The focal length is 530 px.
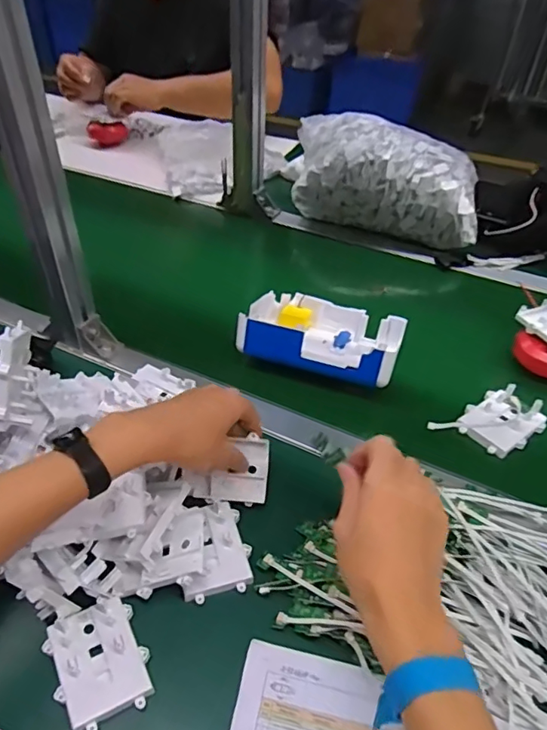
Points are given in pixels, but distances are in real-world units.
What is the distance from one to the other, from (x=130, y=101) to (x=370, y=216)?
585 mm

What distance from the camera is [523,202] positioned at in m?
0.907

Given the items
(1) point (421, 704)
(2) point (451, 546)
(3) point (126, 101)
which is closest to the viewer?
(1) point (421, 704)

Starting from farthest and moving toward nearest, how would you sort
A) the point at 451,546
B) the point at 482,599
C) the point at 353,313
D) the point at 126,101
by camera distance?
the point at 126,101 → the point at 353,313 → the point at 451,546 → the point at 482,599

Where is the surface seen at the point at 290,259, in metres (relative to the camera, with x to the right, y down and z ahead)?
(0.029, -0.189, 0.991)

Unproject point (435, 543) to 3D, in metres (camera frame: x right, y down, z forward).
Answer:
(0.111, 0.123, 0.359)

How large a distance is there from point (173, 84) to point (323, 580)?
1050mm

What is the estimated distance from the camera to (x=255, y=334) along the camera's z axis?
61.5 cm

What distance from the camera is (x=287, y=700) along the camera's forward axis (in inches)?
14.77

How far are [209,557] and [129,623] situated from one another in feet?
0.275

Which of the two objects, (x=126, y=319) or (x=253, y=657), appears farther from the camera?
(x=126, y=319)

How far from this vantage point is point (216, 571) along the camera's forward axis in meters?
0.438

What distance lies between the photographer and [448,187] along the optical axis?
0.831 meters

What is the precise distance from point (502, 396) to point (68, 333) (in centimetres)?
51.3

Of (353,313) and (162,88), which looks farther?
(162,88)

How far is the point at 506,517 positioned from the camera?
1.655 ft

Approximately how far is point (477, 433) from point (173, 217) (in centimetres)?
138.9

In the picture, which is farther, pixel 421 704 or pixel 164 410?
pixel 164 410

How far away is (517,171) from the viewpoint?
3.324 ft

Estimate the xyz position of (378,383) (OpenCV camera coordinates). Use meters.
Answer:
(0.114, 0.023, 0.592)

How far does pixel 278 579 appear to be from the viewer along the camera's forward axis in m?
0.431

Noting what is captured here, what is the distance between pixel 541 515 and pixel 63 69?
118.2 centimetres

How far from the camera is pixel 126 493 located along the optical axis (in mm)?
440
